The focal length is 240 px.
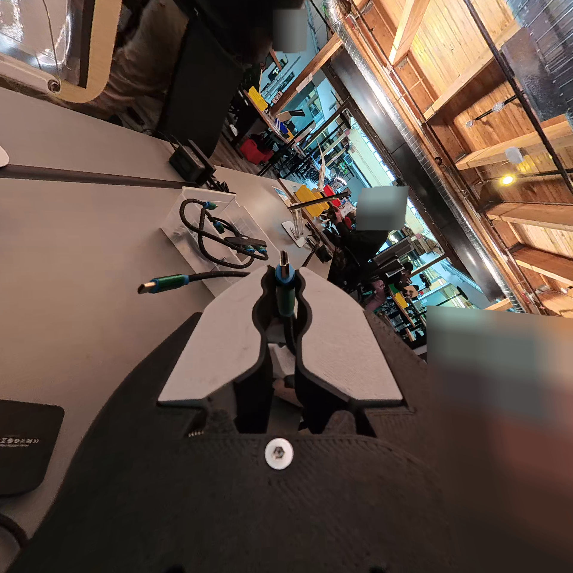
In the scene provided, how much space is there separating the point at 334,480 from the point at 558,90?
2961mm

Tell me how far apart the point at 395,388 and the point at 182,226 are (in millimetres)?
475

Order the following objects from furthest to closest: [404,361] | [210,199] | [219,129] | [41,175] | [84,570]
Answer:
[219,129], [210,199], [41,175], [404,361], [84,570]

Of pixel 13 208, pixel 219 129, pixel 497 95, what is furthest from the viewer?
pixel 497 95

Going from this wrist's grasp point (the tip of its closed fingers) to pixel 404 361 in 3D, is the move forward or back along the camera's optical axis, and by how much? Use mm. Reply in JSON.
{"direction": "back", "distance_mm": 70}

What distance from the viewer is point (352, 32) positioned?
4.72 m

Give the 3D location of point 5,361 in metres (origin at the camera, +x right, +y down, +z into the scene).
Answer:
(-0.251, 0.067, 0.215)

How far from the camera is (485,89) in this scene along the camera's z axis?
11.889 ft

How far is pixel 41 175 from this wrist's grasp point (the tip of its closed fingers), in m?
0.43

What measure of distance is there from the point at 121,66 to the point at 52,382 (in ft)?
6.09

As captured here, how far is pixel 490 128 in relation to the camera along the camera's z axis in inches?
160.07

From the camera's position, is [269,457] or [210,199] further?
[210,199]

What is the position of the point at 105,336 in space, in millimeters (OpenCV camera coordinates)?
(-219, 61, 291)

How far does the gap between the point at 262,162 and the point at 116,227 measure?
520.1 centimetres

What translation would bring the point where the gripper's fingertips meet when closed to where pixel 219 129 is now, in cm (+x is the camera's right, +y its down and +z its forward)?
(-32.5, -74.9, 101.9)

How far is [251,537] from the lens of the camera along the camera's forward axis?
40 mm

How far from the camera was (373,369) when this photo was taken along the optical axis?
7.2 centimetres

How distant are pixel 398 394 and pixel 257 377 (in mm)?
40

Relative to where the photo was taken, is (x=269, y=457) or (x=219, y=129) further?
(x=219, y=129)

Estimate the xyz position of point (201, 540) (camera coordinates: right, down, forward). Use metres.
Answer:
(-0.014, 0.042, 0.040)

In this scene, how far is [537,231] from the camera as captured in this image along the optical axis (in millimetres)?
4772

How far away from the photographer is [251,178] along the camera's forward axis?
1.36m

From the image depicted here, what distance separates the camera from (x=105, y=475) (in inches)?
1.97

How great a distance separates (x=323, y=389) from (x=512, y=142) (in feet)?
17.75

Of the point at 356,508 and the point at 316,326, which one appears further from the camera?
the point at 316,326

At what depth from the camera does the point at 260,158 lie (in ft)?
15.23

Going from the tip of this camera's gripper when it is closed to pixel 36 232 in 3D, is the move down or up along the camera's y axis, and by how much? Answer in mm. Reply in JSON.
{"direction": "up", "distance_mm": 58}
